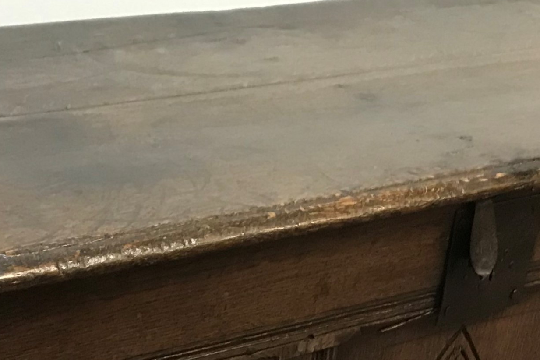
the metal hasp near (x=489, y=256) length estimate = 0.12 m
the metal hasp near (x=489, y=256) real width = 0.07 m
